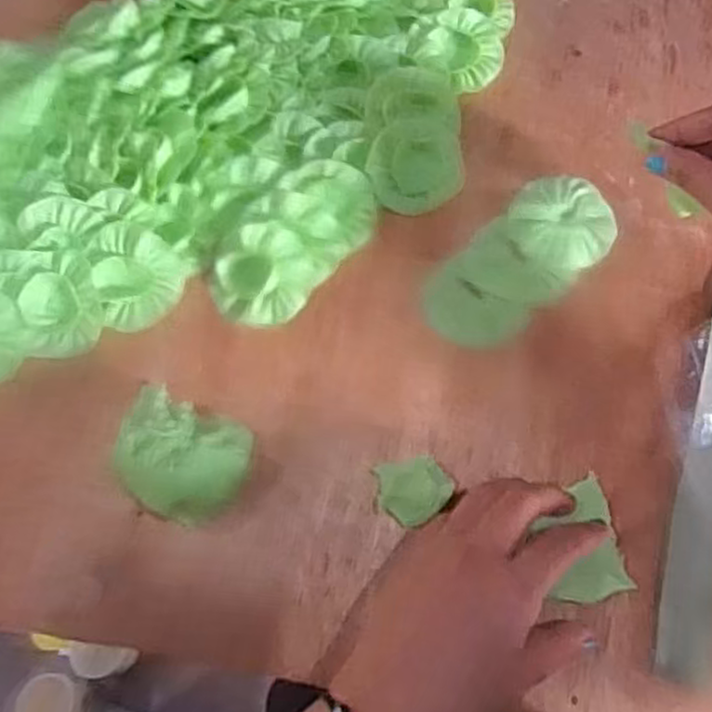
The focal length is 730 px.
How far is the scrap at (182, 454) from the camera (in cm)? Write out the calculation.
Edge pixels: (119, 429), (244, 486)
True size ≈ 8.1 cm
Size in the image = √((244 - 119)² + (486 - 429)²) = 137 px
Distance from the camera = focal length · true size / size in the image = 730 · 8.1 / 137 = 43.2 cm
